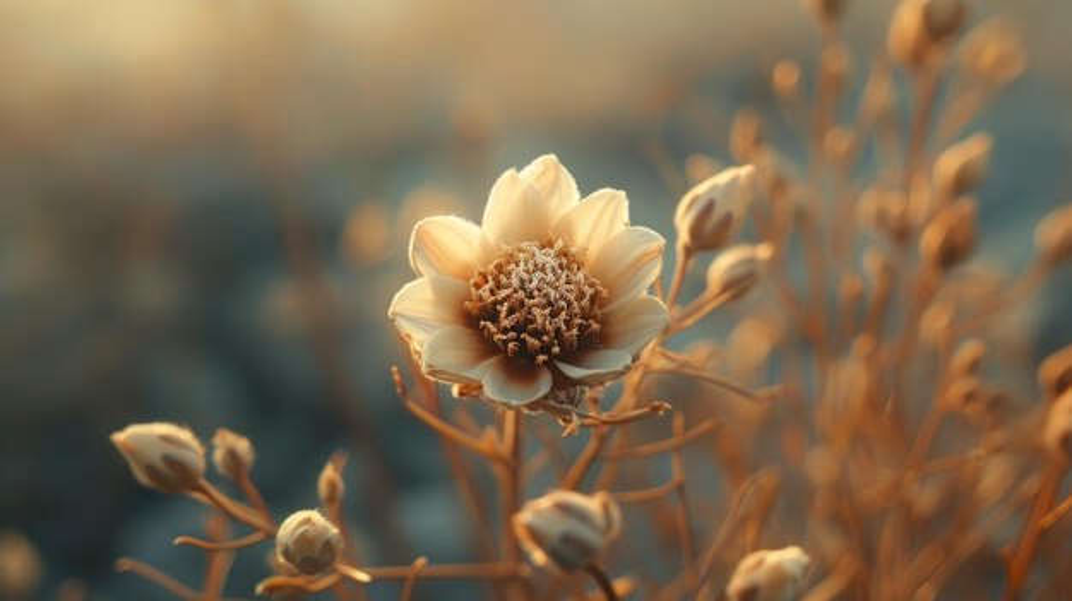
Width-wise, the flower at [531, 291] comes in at 2.9 cm.
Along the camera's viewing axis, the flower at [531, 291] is 19.4 cm out.
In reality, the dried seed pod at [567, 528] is 0.8 cm wide.
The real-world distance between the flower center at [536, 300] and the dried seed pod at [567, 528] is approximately 2.8 cm.
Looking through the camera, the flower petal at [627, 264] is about 19.2 cm away.
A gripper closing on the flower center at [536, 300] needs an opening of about 1.4 cm.
